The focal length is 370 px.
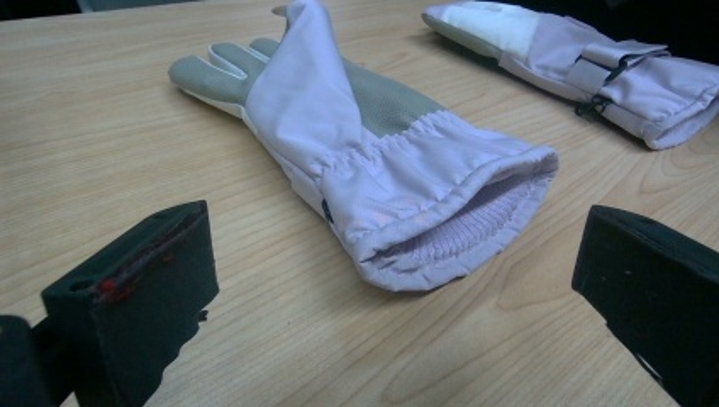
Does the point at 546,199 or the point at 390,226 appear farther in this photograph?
the point at 546,199

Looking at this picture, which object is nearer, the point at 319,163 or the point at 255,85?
the point at 319,163

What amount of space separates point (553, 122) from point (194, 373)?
26.3cm

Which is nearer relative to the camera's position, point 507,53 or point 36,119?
point 36,119

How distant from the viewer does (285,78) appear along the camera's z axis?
19.4cm

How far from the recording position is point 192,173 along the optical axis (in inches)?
7.70

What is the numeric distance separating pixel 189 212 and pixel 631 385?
15.1cm

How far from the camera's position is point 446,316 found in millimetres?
141

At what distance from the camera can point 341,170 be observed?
154mm

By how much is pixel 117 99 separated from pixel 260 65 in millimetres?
102

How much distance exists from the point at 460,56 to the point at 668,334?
12.74 inches

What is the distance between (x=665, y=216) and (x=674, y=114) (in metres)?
0.075

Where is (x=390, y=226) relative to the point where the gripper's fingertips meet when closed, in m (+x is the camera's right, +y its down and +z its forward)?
(0.002, 0.001, 0.019)

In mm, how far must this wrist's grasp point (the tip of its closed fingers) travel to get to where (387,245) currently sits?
17

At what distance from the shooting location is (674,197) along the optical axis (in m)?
0.203

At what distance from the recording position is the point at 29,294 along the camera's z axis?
5.40 inches

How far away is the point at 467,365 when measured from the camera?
127mm

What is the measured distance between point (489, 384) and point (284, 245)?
9.7cm

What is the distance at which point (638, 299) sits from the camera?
71 millimetres

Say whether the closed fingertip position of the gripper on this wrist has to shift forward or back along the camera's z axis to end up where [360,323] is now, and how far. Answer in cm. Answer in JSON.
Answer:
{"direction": "forward", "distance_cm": 2.3}

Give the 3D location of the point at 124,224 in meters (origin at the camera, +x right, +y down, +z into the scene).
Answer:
(-0.106, 0.009, 0.165)

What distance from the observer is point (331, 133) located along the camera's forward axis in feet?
0.551

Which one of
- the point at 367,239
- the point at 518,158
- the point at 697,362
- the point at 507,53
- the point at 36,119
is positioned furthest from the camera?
the point at 507,53

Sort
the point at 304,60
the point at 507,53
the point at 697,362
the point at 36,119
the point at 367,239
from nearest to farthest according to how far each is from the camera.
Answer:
1. the point at 697,362
2. the point at 367,239
3. the point at 304,60
4. the point at 36,119
5. the point at 507,53

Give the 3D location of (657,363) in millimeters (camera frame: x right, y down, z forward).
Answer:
(55, 30, 68)

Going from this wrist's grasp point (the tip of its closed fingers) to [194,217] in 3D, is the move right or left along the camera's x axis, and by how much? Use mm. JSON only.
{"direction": "left", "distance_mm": 46}

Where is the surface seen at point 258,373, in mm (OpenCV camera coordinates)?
(-33, 56, 121)
